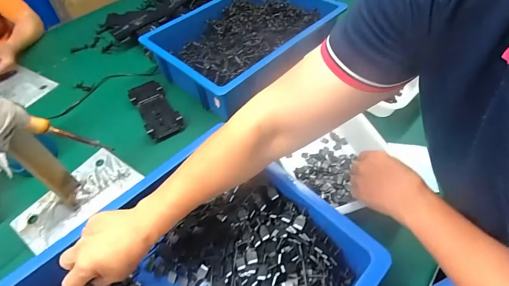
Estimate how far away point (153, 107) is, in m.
0.663
